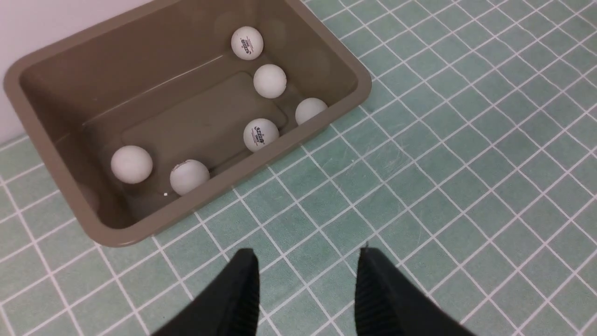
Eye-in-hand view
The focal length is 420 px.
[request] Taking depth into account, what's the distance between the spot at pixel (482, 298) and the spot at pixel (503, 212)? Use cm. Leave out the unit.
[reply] 10.4
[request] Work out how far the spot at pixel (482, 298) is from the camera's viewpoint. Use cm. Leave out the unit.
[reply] 42.6
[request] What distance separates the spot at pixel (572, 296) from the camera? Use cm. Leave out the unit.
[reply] 43.5
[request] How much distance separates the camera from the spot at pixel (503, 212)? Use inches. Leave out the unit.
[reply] 18.6
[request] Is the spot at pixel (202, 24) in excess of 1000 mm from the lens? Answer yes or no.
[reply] No
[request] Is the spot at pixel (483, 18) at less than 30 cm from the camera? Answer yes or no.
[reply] No
